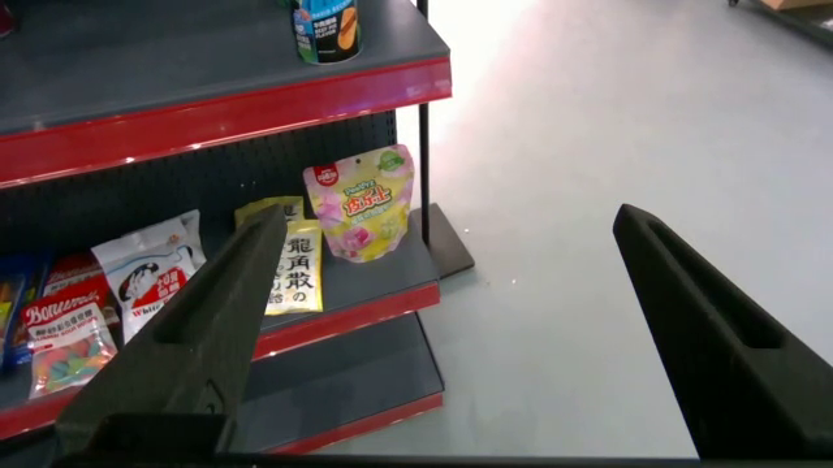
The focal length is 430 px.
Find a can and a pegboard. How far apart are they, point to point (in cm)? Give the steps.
Can: at (326, 46), depth ≈ 40.4 cm
Pegboard: at (68, 213), depth ≈ 77.3 cm
Difference across the image ≈ 56.2 cm
Depth difference = 77.3 - 40.4 = 36.9 cm
Total distance = √(difference across the image² + depth difference²) = √(56.2² + 36.9²) = 67.2 cm
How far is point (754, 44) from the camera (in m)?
2.43
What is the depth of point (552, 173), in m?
1.78
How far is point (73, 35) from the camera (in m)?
0.48
